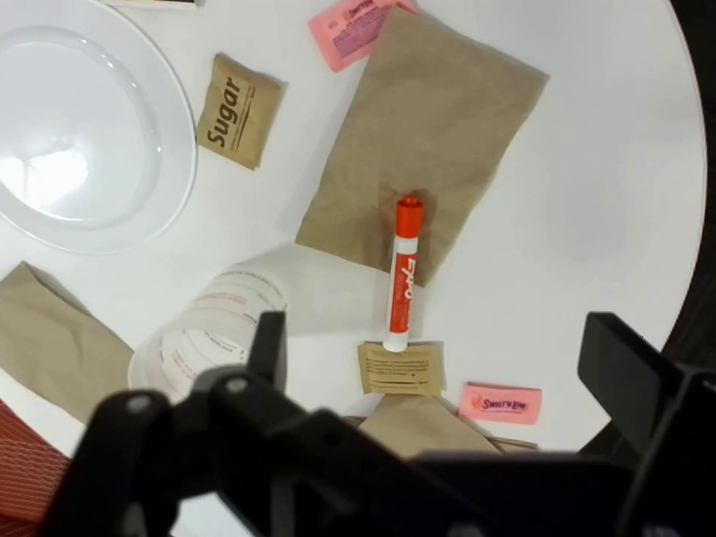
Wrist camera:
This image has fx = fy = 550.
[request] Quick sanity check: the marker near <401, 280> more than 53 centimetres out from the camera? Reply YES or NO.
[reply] NO
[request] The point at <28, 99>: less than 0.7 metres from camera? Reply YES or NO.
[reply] YES
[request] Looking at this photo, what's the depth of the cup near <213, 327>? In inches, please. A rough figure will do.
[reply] 12 inches
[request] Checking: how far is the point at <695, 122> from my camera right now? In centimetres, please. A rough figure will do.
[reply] 35 centimetres
